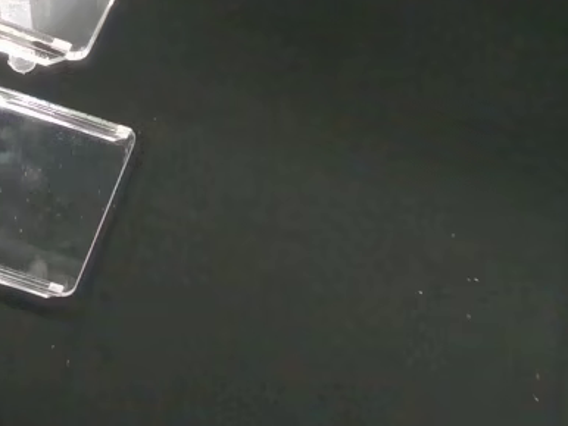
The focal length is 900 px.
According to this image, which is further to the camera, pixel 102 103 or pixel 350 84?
pixel 350 84

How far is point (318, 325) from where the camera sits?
1.399 ft

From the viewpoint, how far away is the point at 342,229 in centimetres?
45.2

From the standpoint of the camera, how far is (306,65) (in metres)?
0.495

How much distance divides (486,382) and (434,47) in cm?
19.4

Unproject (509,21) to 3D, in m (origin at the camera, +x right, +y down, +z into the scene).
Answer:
(0.132, -0.114, 0.538)

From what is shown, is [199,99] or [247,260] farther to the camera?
[199,99]

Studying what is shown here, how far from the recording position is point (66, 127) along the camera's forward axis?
447 mm

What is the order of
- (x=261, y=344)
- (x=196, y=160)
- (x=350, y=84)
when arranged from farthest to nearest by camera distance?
(x=350, y=84), (x=196, y=160), (x=261, y=344)

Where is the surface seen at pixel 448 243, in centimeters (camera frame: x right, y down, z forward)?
(8.2, 1.5, 46.1)

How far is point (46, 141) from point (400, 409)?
0.212 metres

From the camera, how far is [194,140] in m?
0.459

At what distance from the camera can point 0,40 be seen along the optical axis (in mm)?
257

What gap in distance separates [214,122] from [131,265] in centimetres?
9.2

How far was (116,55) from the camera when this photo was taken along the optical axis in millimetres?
474

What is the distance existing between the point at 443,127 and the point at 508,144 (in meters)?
0.036

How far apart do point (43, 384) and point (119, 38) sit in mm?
193

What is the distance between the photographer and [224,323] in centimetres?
41.7

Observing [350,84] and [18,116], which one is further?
[350,84]

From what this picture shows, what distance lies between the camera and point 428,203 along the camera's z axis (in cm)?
46.9

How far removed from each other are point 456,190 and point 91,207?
0.189 metres

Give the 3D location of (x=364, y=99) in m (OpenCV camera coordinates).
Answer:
(0.044, -0.062, 0.492)

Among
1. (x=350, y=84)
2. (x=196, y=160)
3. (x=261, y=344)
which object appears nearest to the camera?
(x=261, y=344)
